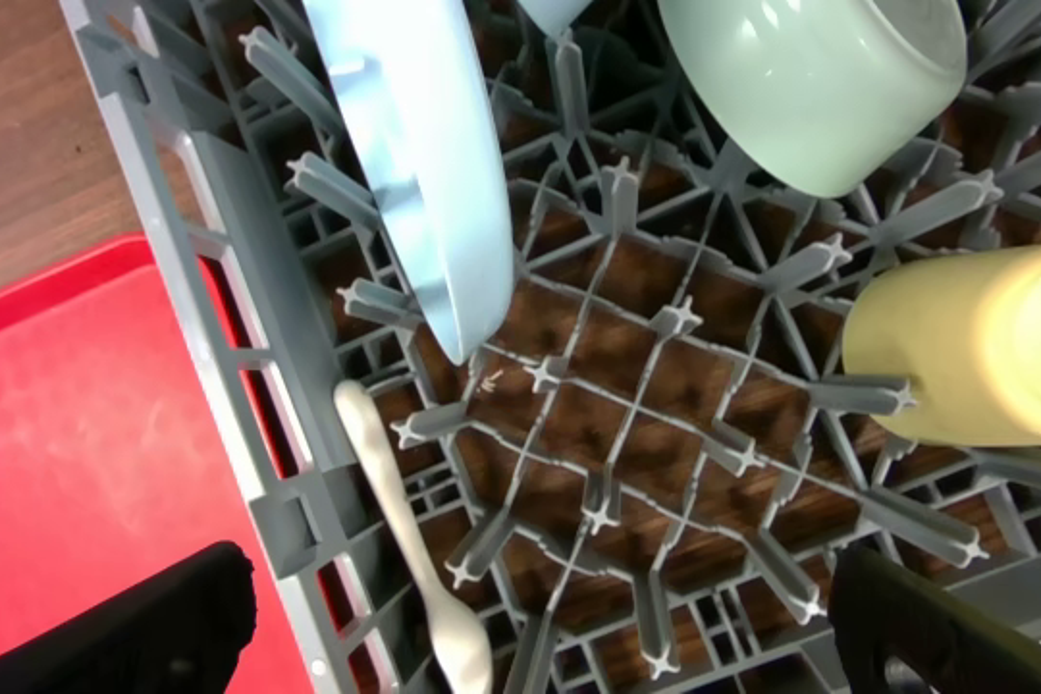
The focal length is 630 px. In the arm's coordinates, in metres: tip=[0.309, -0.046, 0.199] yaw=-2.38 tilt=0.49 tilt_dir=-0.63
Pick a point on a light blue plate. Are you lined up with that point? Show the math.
Light blue plate: at (419, 157)
Spot straight below the gripper: (582, 440)
Error right in the image ≈ -0.027 m
Error up in the image ≈ 0.074 m
Image right, in the arm's axes = (cos(yaw), sin(yaw)) = (cos(-2.38), sin(-2.38)) = (-0.724, -0.690)
Image up, in the arm's axes = (-sin(yaw), cos(yaw)) = (0.690, -0.724)
Move = error right * image right + error up * image up = -0.027 * (-0.724, -0.690) + 0.074 * (0.690, -0.724) = (0.071, -0.035) m
Goal = tip + move = (0.309, -0.046) + (0.071, -0.035) = (0.380, -0.081) m
Distance to move = sqrt(0.071^2 + (-0.035)^2) = 0.079 m
Lined up (within 0.02 m)? 0.079 >= 0.02, so no
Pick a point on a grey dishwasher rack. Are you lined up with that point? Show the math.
Grey dishwasher rack: at (592, 386)
Spot straight below the gripper: (582, 440)
Error right in the image ≈ 0.005 m
Error up in the image ≈ 0.026 m
Image right, in the arm's axes = (cos(yaw), sin(yaw)) = (cos(-2.38), sin(-2.38)) = (-0.724, -0.690)
Image up, in the arm's axes = (-sin(yaw), cos(yaw)) = (0.690, -0.724)
Move = error right * image right + error up * image up = 0.005 * (-0.724, -0.690) + 0.026 * (0.690, -0.724) = (0.014, -0.022) m
Goal = tip + move = (0.309, -0.046) + (0.014, -0.022) = (0.323, -0.068) m
Distance to move = sqrt(0.014^2 + (-0.022)^2) = 0.026 m
Lined up (within 0.02 m)? 0.026 >= 0.02, so no
